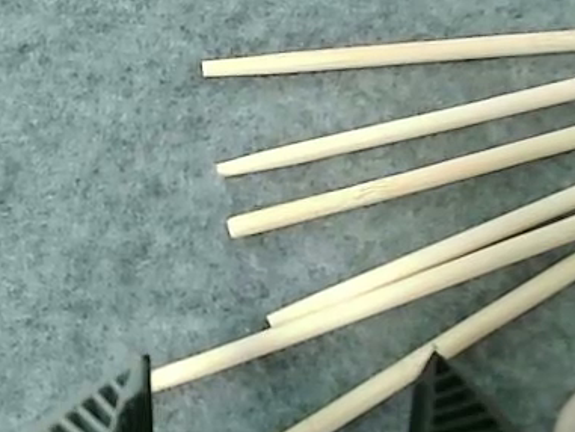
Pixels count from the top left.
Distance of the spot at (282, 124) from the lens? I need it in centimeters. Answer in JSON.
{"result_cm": 16.5}
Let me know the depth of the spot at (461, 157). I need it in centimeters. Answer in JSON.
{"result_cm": 16.6}
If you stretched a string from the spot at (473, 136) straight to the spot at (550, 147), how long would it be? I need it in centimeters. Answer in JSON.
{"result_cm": 1.7}
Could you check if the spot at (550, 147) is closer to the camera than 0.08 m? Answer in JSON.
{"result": false}
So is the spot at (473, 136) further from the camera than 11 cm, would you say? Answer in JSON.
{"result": true}
